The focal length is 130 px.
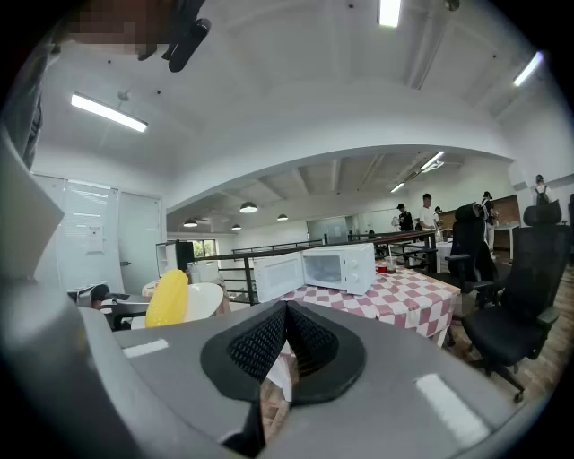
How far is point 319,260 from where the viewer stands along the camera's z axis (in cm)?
86.3

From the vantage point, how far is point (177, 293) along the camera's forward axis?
166 mm

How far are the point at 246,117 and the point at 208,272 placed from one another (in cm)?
246.6

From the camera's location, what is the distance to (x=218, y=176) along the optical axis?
2036 mm

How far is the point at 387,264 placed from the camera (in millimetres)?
906

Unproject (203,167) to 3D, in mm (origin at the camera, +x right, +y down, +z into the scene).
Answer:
(-1588, -1201, 2155)

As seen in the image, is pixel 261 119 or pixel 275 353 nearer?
pixel 275 353

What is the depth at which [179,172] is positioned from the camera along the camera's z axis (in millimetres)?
2381

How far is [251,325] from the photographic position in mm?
69

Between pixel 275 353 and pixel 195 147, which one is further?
pixel 195 147

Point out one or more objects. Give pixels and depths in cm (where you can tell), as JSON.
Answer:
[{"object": "microwave", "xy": [337, 266], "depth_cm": 77.9}, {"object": "corn", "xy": [167, 297]}, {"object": "plate", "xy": [205, 301]}]

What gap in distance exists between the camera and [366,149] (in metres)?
1.49

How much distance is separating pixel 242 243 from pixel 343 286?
5.48 metres

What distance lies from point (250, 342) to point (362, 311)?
60.5 cm

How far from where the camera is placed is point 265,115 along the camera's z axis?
5.874 ft

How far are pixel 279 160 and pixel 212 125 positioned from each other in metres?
1.73

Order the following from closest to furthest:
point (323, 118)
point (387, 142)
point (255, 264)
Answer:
point (255, 264) < point (387, 142) < point (323, 118)

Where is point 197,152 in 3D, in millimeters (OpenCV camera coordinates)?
(-1806, -1572, 2194)
